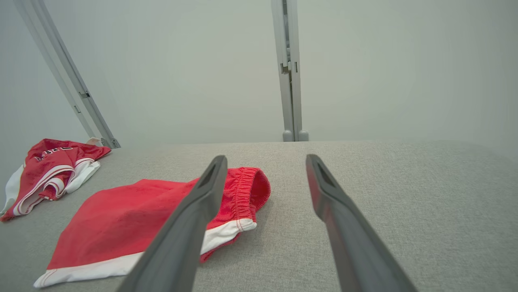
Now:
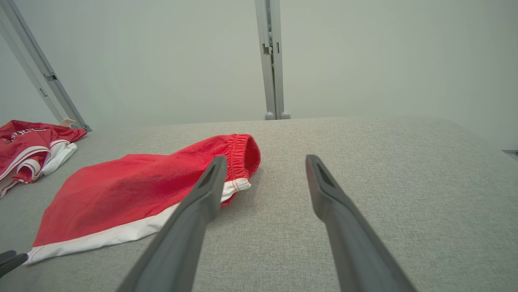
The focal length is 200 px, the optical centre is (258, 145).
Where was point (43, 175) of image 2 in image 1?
[66, 193]
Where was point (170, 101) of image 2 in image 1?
[190, 118]
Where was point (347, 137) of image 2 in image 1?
[367, 166]
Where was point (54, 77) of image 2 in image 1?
[88, 94]
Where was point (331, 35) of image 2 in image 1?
[352, 53]
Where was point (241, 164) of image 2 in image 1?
[246, 202]
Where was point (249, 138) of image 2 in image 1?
[257, 172]
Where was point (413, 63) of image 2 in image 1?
[443, 80]
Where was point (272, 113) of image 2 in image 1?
[289, 131]
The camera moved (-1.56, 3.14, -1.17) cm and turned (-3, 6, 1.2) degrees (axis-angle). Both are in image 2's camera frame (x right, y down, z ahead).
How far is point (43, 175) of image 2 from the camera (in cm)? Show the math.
In image 1: (66, 193)
Lens distortion: too large to triangulate
Estimated depth ≈ 39.8 cm
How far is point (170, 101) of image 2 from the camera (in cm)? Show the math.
In image 1: (190, 118)
Lens distortion: small
With the camera's turn undone = (190, 118) rotated by (3, -6, -1.2) degrees = (164, 108)
Parallax in y = 108 − 101 = 7 px, too small to triangulate
Estimated depth ≈ 89.9 cm
